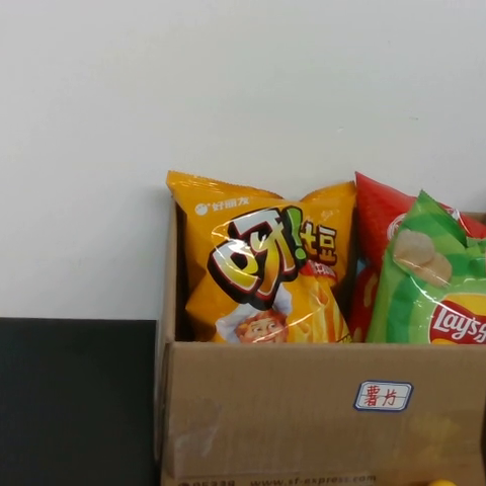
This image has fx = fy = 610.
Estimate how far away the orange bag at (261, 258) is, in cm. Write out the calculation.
Physical size ≈ 14.6 cm
Edges: (187, 256), (347, 262)
Size in the image = √((347 − 187)² + (262 − 256)²) = 160 px
Distance = focal length × physical size ÷ size in the image = 610 × 14.6 ÷ 160 = 55.7 cm
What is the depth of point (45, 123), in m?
0.531
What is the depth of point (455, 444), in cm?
46.1
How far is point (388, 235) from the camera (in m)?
0.534
